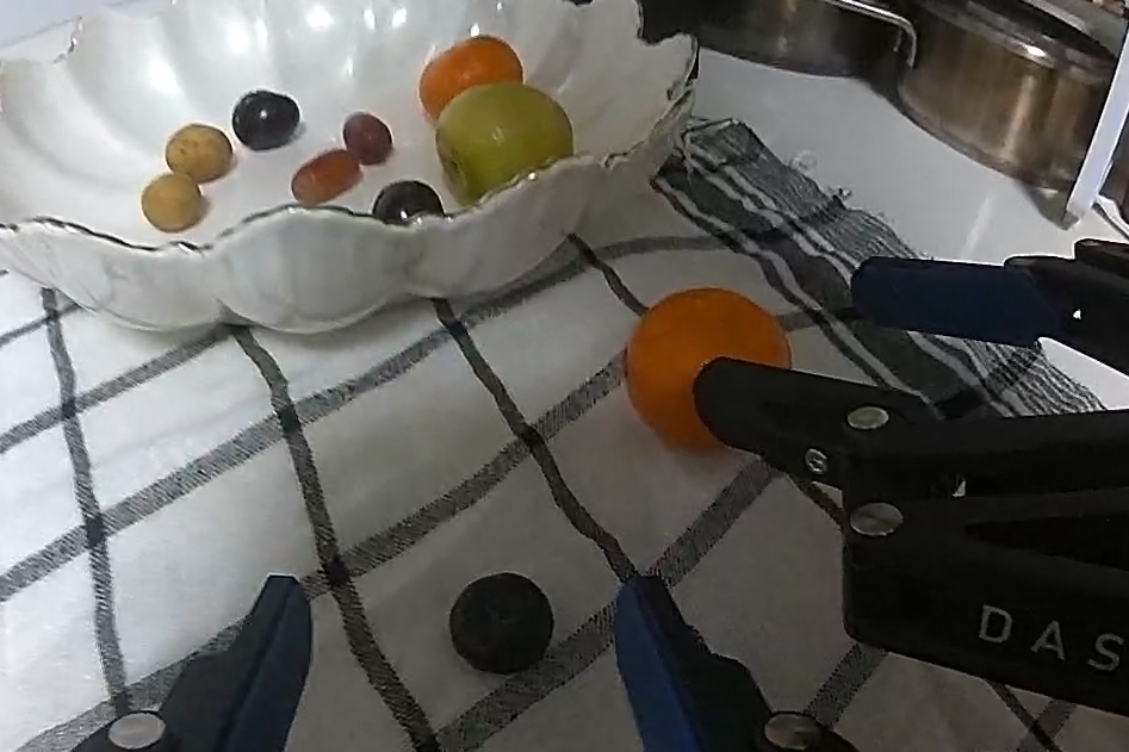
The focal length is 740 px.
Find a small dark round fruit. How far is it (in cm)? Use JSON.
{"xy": [501, 614], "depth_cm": 15.1}
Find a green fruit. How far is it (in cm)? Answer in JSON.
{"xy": [501, 135], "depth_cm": 22.9}
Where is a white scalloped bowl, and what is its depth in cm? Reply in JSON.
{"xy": [50, 167], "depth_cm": 26.0}
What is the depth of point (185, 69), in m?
0.32
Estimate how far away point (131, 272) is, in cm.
16.5
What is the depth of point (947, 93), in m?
0.34
